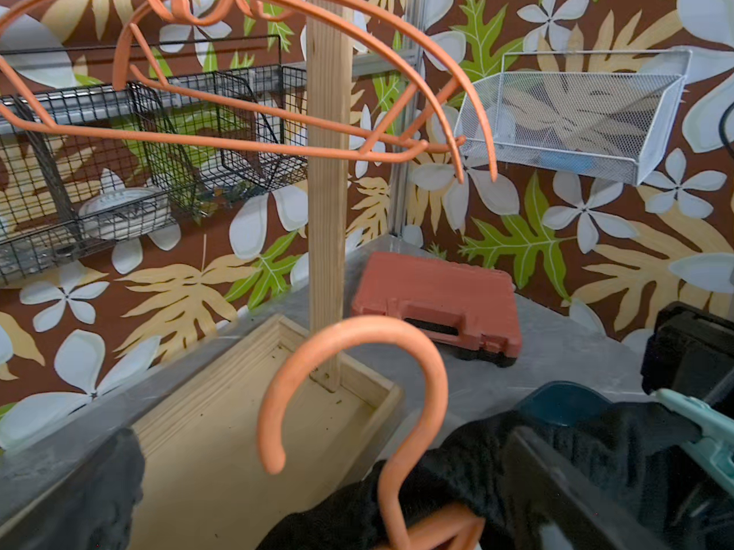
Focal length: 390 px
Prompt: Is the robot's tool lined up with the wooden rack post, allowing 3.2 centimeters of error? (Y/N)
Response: N

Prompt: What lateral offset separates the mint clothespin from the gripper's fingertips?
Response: right: 16.6 centimeters

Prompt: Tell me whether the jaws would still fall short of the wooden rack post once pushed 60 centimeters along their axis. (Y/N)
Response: N

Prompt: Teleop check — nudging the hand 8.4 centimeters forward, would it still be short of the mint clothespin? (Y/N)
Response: N

